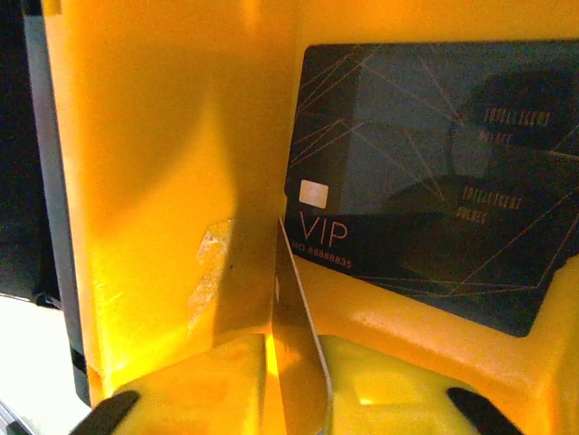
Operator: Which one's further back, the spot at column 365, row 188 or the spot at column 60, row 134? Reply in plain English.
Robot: The spot at column 365, row 188, it's more distant.
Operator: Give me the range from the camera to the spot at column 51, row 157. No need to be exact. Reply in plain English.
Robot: It's about 8 centimetres away.
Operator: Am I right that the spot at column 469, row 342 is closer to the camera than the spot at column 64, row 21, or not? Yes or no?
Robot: No
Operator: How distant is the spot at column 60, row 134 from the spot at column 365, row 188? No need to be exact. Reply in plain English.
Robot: About 9 centimetres apart.
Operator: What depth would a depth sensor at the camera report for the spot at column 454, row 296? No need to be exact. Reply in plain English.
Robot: It's 11 centimetres away.
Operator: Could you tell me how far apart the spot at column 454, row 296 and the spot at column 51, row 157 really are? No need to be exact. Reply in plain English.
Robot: I'd say 12 centimetres.
